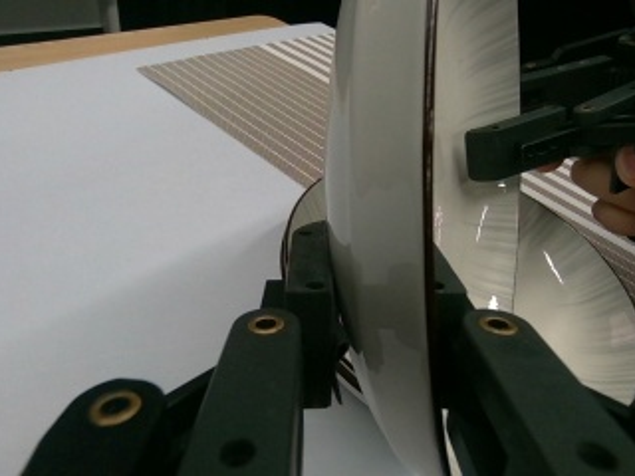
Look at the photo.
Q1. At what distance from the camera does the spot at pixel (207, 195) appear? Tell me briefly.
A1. The camera is 28.1 centimeters from the spot at pixel (207, 195).

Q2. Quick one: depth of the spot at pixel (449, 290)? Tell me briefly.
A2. I'd estimate 8.0 centimeters.

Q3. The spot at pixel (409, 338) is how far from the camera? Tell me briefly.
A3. Depth: 7.2 centimeters.

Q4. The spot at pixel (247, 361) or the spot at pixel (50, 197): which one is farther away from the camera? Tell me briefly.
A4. Probably the spot at pixel (50, 197).

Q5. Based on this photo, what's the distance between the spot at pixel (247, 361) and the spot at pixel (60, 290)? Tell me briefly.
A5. approx 18.4 centimeters

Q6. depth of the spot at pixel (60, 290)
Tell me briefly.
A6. Maybe 20.8 centimeters.

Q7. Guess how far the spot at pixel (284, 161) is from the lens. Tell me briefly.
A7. Roughly 32.6 centimeters from the viewpoint.

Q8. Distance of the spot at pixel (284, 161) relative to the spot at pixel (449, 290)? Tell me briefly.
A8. They're about 26.0 centimeters apart.

